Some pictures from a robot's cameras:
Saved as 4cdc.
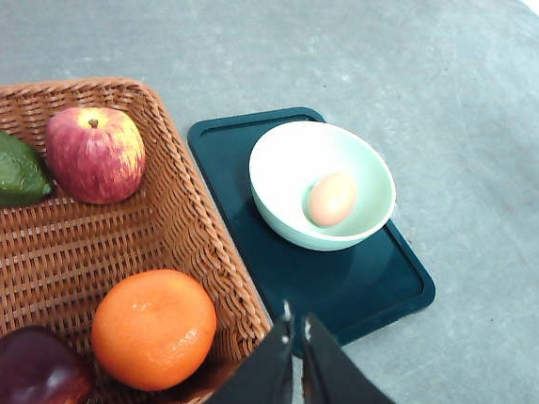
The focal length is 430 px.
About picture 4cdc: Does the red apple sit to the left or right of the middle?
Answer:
left
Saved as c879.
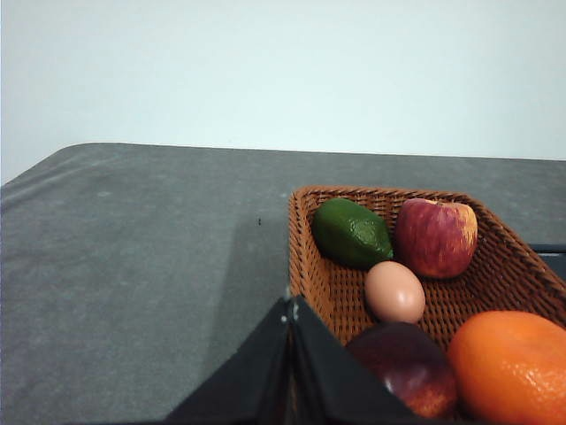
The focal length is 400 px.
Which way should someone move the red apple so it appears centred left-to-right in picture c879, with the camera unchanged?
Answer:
left
